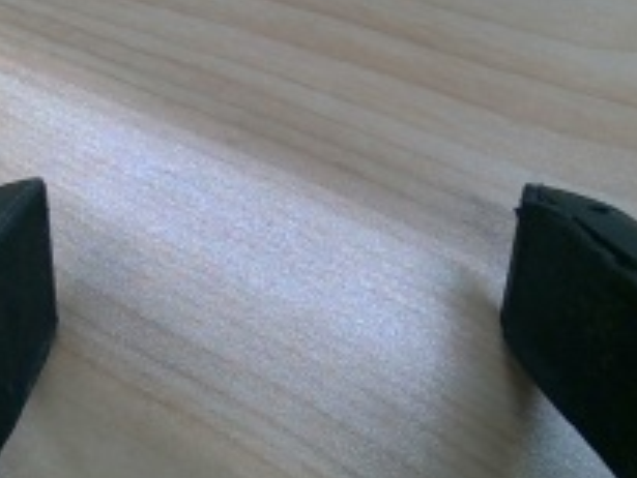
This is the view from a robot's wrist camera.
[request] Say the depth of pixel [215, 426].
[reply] Pixel [215, 426] sits about 0.098 meters away.
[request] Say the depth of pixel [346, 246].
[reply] Pixel [346, 246] sits about 0.113 meters away.
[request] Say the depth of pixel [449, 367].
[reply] Pixel [449, 367] sits about 0.107 meters away.
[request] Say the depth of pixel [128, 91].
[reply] Pixel [128, 91] sits about 0.121 meters away.
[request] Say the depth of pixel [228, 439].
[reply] Pixel [228, 439] sits about 0.098 meters away.
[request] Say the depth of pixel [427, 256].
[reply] Pixel [427, 256] sits about 0.114 meters away.
